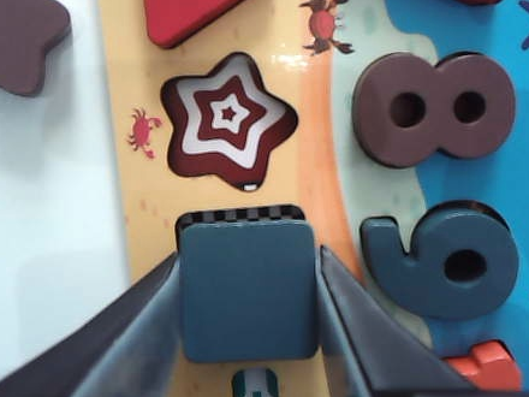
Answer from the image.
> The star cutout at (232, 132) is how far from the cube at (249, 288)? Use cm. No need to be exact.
4cm
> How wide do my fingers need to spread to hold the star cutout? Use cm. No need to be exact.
3cm
